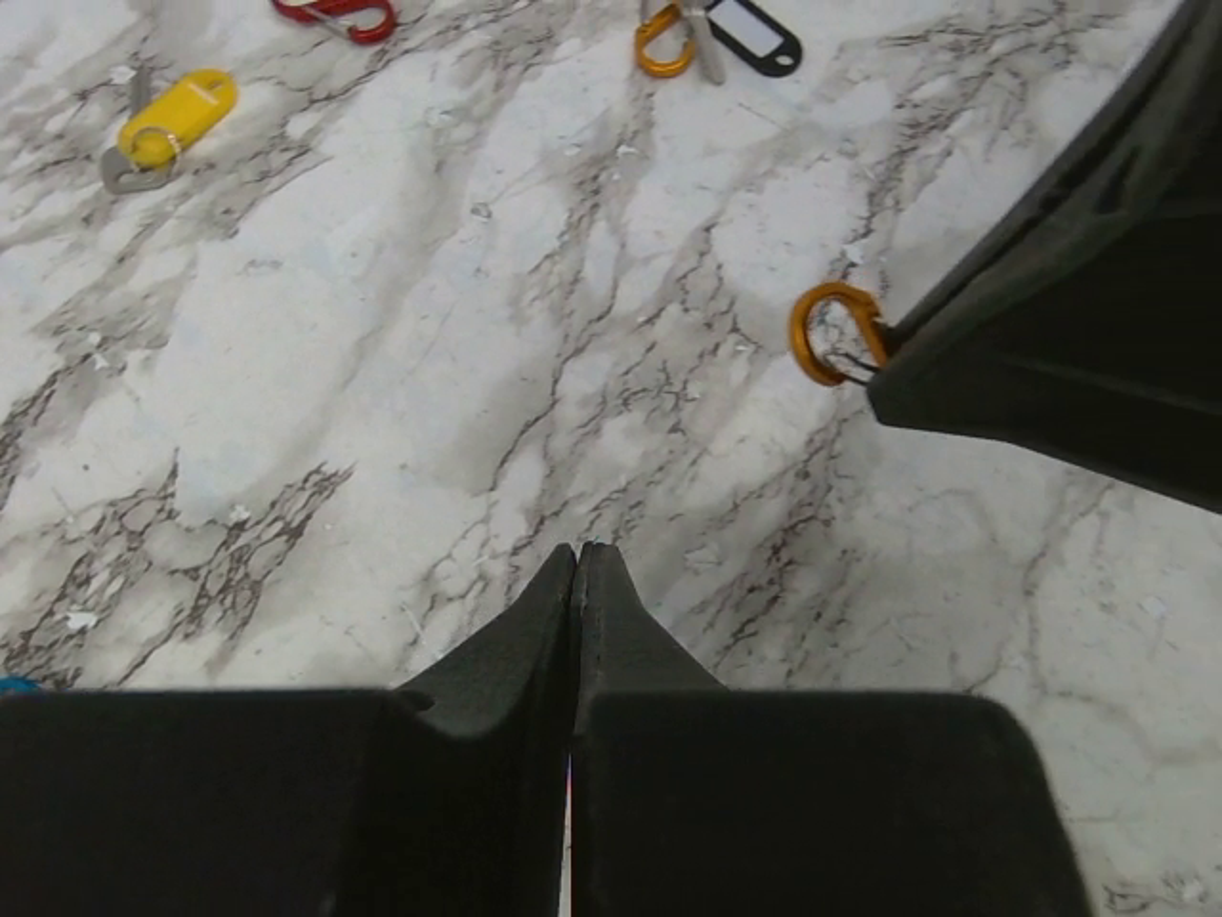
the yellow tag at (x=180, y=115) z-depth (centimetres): 27.2
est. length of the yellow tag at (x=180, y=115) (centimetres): 4.9
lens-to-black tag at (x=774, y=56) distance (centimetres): 28.5
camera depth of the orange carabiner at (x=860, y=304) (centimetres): 16.0
